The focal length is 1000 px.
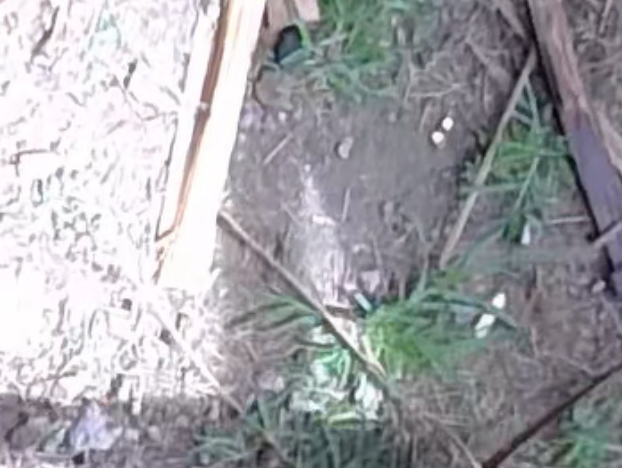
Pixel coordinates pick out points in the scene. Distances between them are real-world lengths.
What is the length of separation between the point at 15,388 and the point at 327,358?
268mm

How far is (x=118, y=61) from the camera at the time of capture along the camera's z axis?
33.03 inches

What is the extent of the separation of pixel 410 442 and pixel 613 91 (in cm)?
36.9

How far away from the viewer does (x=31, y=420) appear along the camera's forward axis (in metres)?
0.847

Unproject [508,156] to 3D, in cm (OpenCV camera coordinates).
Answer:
(17.4, -7.0, 91.8)

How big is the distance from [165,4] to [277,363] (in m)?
0.324

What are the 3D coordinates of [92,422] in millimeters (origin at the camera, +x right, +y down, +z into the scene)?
(-186, 160, 854)

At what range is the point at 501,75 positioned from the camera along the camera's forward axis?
3.006 feet

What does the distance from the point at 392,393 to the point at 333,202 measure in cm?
17.4

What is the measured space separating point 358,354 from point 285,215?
5.32 inches

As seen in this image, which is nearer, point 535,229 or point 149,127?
point 149,127

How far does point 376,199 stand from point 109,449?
316 mm

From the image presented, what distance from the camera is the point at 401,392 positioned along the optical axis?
91.0 cm

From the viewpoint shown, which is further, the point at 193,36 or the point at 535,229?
the point at 535,229

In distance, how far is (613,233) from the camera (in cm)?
96.0

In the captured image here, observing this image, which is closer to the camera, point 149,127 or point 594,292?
point 149,127

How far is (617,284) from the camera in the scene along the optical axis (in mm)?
962

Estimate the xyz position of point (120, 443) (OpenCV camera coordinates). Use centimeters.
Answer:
(-16.3, 17.9, 86.4)

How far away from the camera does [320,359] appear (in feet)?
2.903

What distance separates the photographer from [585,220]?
951 mm

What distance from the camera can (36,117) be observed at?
2.711 ft
